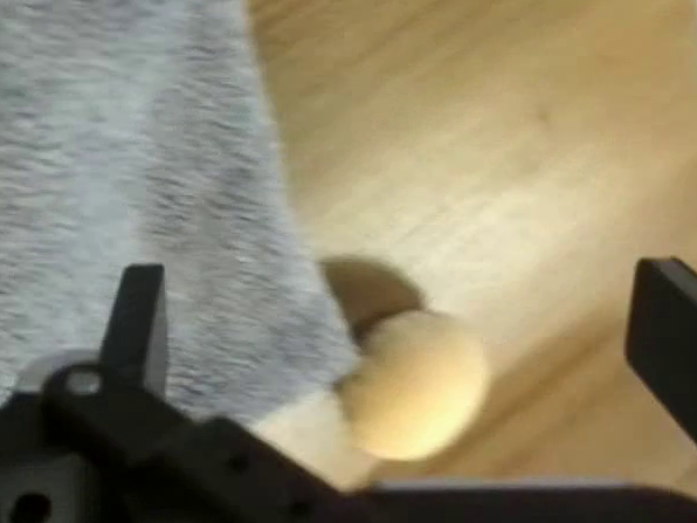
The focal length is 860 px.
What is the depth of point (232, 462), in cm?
9.2
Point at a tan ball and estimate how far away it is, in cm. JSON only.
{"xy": [412, 393], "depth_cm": 27.3}
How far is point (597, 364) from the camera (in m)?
0.340
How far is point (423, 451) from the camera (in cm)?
28.3
